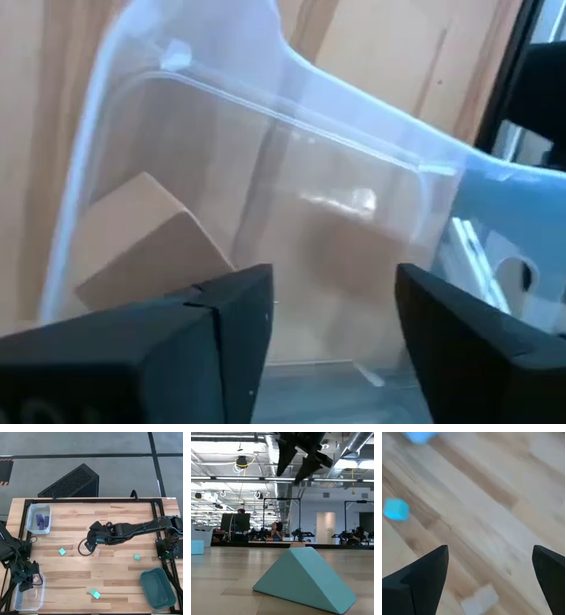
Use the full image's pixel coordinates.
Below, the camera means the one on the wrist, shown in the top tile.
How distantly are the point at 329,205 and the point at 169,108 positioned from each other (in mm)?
88

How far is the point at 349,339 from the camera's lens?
0.222 m

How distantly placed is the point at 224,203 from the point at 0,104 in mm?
81

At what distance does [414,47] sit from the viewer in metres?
0.194

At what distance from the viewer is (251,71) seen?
0.506 ft

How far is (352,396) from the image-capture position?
214 mm

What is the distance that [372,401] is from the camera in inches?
8.59

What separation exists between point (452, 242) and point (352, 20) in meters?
0.150

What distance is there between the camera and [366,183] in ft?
0.653

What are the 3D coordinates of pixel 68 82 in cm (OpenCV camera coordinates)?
(-6.9, -4.2, 12.6)

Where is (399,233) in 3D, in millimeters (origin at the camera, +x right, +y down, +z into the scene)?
(68, 13, 221)

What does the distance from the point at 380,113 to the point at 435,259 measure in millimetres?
110

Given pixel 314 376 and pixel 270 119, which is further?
pixel 314 376

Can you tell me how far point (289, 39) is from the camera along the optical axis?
0.523 feet

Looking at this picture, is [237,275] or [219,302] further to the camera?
[237,275]

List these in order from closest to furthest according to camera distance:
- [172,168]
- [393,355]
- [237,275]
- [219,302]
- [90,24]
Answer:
[219,302] → [237,275] → [90,24] → [172,168] → [393,355]

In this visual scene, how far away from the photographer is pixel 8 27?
0.116m

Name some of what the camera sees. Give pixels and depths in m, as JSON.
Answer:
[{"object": "tan block", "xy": [143, 246], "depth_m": 0.085}]
